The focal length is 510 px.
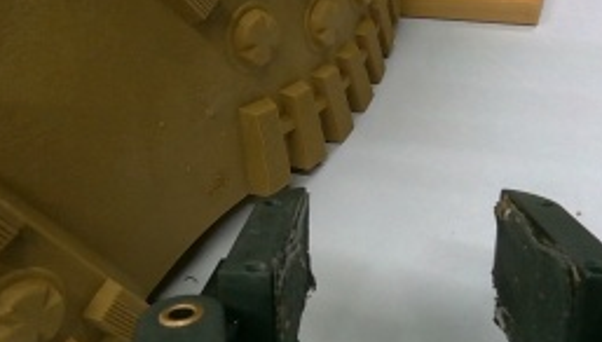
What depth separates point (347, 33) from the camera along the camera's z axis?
6.62 inches

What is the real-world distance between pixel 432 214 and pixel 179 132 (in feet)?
0.246

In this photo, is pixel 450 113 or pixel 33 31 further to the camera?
pixel 450 113

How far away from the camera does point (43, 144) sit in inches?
4.05

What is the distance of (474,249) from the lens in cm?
13.7

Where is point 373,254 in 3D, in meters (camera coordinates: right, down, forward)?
(0.021, 0.024, 0.144)

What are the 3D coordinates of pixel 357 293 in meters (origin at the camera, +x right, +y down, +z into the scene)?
(0.016, 0.034, 0.136)

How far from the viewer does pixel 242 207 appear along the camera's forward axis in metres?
0.167

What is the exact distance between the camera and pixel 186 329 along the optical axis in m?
0.066

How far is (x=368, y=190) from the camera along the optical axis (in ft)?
0.529

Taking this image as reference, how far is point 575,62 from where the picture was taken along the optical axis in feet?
0.596

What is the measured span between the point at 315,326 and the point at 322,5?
0.090 meters

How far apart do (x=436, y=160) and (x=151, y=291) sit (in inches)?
3.73

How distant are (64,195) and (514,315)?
0.091 metres

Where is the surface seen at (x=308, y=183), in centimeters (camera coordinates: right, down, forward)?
(0.3, 0.4, 16.9)

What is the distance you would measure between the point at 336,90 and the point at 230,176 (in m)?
0.045

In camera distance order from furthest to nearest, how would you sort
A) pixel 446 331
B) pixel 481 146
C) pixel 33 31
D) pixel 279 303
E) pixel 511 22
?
1. pixel 511 22
2. pixel 481 146
3. pixel 446 331
4. pixel 33 31
5. pixel 279 303

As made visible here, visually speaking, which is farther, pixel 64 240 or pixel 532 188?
pixel 532 188

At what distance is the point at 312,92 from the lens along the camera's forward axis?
161 mm

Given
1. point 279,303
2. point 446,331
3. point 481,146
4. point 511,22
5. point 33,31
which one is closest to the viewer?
point 279,303

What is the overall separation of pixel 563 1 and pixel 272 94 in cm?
14.6

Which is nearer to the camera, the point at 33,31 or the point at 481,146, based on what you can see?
the point at 33,31

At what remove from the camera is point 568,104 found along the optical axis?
0.167 m
